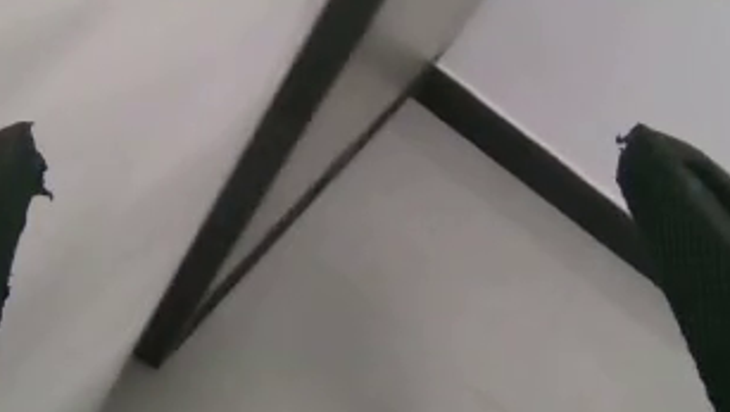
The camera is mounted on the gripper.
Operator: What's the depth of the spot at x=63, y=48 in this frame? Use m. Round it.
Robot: 0.19
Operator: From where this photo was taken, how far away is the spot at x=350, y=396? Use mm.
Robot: 960
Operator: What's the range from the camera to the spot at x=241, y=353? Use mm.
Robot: 901
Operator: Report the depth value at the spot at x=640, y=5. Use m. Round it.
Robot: 1.11
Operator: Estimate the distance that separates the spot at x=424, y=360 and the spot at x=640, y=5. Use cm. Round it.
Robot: 57
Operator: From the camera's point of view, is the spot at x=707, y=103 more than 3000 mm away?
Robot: no
